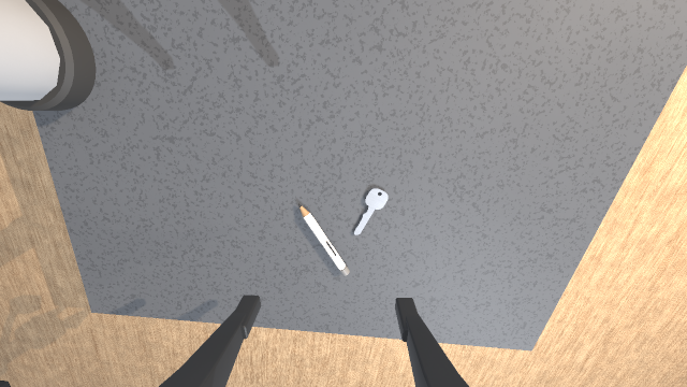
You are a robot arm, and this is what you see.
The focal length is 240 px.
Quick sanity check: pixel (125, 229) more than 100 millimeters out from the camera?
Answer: yep
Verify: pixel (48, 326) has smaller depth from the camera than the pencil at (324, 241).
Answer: nope
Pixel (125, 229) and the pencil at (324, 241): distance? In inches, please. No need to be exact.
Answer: about 8 inches
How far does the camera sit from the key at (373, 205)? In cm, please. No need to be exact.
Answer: about 23 centimeters
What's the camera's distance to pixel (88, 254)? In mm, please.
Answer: about 254 millimeters
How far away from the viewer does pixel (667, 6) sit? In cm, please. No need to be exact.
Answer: about 18 centimeters
